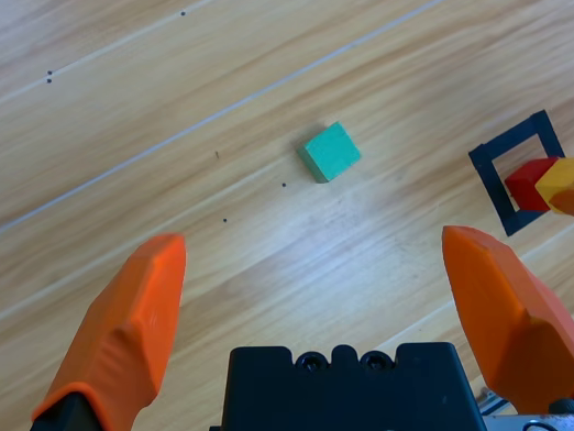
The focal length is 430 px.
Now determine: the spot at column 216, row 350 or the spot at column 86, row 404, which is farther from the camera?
the spot at column 216, row 350
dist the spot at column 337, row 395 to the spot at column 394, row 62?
around 42.5 cm
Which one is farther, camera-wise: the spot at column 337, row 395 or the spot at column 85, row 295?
the spot at column 85, row 295
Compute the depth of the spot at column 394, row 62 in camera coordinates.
around 44.0 cm
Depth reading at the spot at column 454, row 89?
around 45.1 cm
